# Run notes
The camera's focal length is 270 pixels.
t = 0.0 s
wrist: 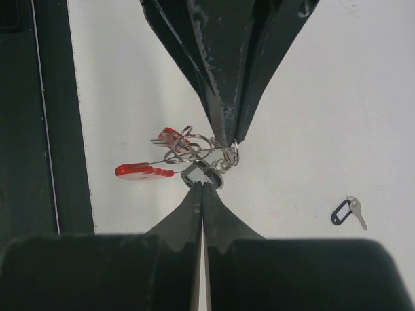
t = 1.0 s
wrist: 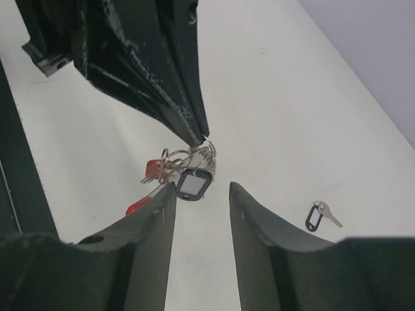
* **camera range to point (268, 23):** 63.0 cm.
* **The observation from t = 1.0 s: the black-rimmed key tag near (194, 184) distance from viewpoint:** 19.2 cm.
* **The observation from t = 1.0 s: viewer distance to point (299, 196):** 44.3 cm.
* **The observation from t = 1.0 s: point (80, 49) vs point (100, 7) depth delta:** 2.4 cm.
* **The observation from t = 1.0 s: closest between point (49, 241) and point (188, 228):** Point (49, 241).
